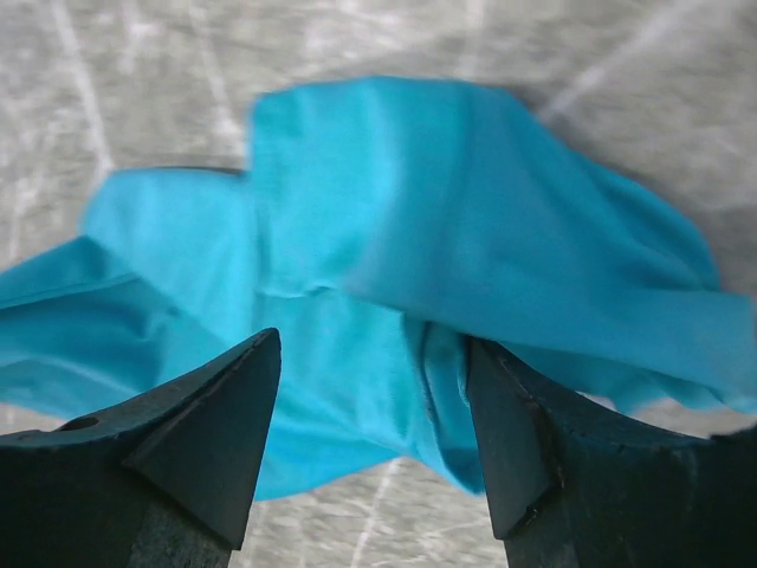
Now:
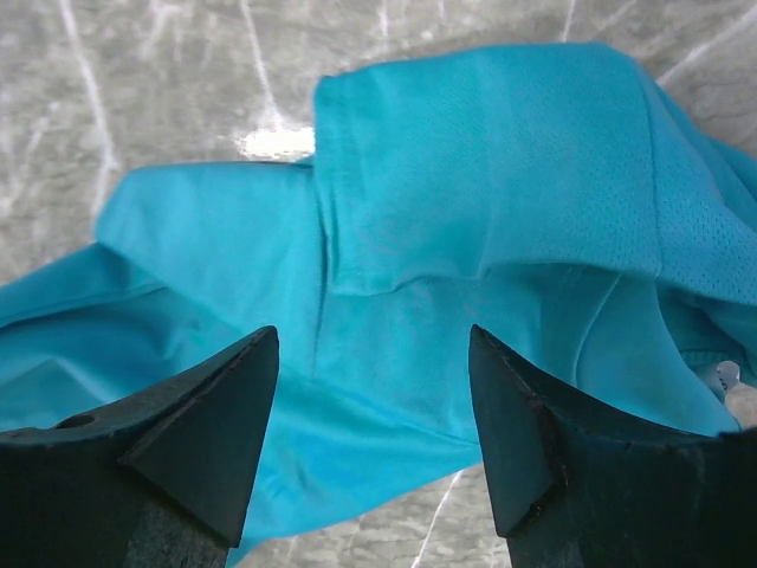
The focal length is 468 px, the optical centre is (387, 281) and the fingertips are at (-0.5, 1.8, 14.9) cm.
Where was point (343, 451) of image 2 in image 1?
[284, 432]
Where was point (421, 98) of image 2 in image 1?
[329, 121]
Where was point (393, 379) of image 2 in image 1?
[317, 373]
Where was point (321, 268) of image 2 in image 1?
[257, 270]
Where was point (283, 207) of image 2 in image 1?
[229, 213]
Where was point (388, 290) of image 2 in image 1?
[308, 293]
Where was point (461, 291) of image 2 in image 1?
[362, 298]
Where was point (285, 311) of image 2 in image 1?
[232, 306]
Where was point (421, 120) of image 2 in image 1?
[329, 141]
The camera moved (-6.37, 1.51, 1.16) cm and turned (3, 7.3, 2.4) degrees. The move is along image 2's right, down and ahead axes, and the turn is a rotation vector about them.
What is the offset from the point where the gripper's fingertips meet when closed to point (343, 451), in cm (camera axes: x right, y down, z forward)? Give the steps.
In image 1: (284, 432)
Lens distortion: small
Corrected for the turn = (284, 432) rotated by (-3, -7.3, -2.4) degrees = (224, 472)
Parallax in x = 224 − 343 = -119 px
Pixels from centre = 224 − 387 = -163 px
Depth = (focal length × move right − pixels from centre × move ahead) ÷ parallax = (468 × (-6.37) − (-163) × 1.16) ÷ (-119) = (-2981.16 − (-189.08)) ÷ (-119) = -2792.08 ÷ (-119) = 23.5 cm
Right of the camera = (x − centre x) × depth ÷ focal length = (343 − 387) × 23.5 ÷ 468 = -2.2 cm
Down from the camera = (y − centre y) × depth ÷ focal length = (451 − 281) × 23.5 ÷ 468 = 8.5 cm
From the fingertips = (right, down, depth) − fingertips = (-2.2, 8.5, 23.5) − (-0.5, 1.8, 14.9) = (-1.7, 6.7, 8.6) cm
Between the fingers? no
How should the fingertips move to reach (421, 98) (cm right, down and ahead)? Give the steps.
In image 1: (329, 121)
Lens distortion: small
Corrected for the turn = (329, 121) rotated by (-3, -7.3, -2.4) degrees = (262, 148)
Parallax in x = 262 − 421 = -159 px
Pixels from centre = 262 − 387 = -125 px
Depth = (focal length × move right − pixels from centre × move ahead) ÷ parallax = (468 × (-6.37) − (-125) × 1.16) ÷ (-159) = (-2981.16 − (-145)) ÷ (-159) = -2836.16 ÷ (-159) = 17.8 cm
Right of the camera = (x − centre x) × depth ÷ focal length = (421 − 387) × 17.8 ÷ 468 = 1.3 cm
Down from the camera = (y − centre y) × depth ÷ focal length = (98 − 281) × 17.8 ÷ 468 = -7.0 cm
From the fingertips = (right, down, depth) − fingertips = (1.3, -7.0, 17.8) − (-0.5, 1.8, 14.9) = (1.8, -8.8, 2.9) cm
Between the fingers? no
